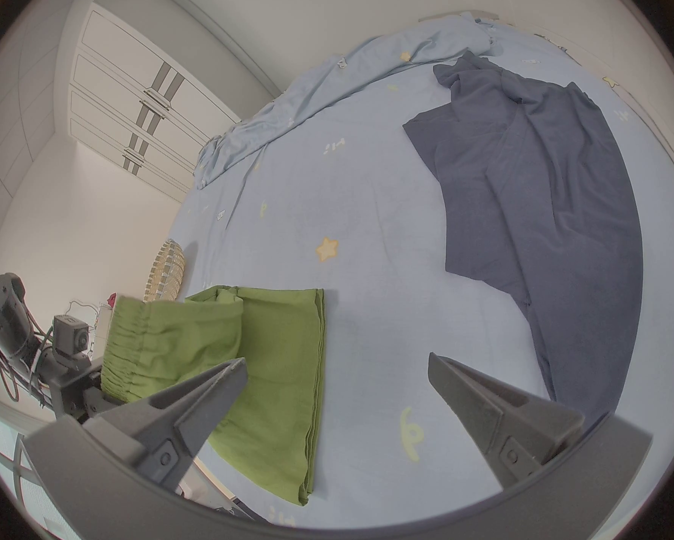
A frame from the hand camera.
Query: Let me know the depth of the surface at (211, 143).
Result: Close to 35.1 inches.
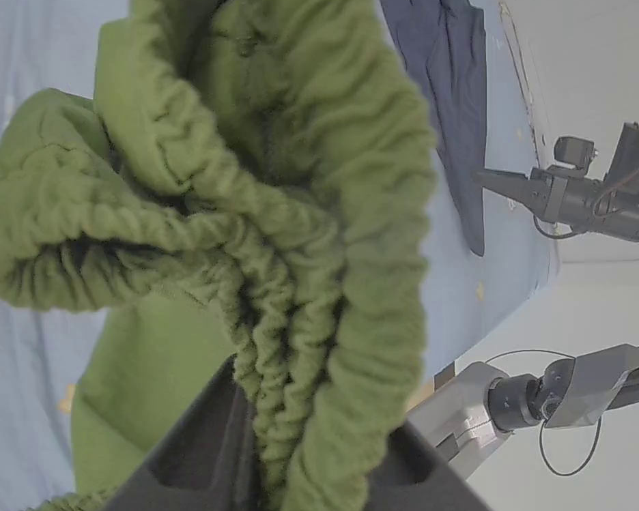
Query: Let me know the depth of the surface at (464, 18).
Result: Close to 24.0 inches.
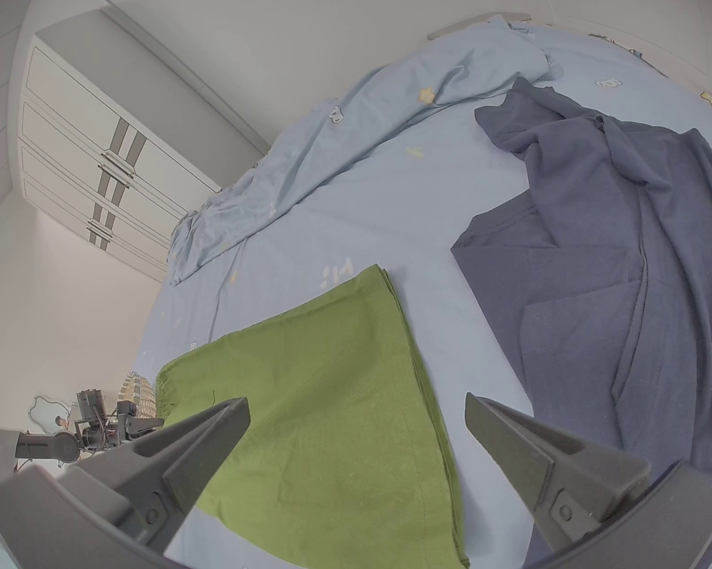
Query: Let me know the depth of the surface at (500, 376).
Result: Close to 5.9 inches.
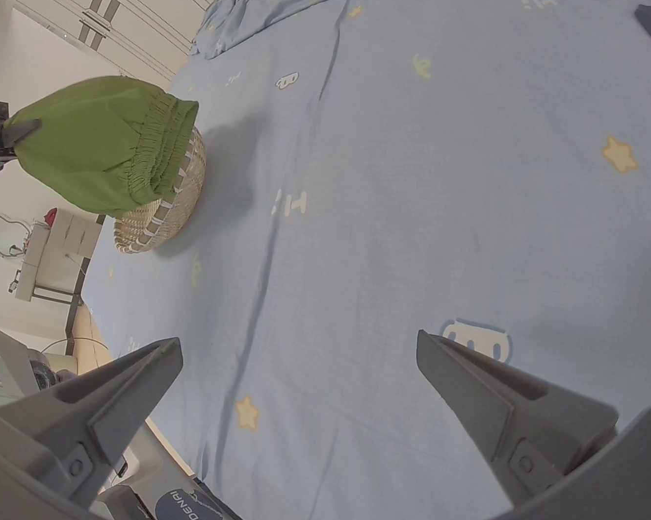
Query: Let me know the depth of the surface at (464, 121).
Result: Close to 8.2 inches.
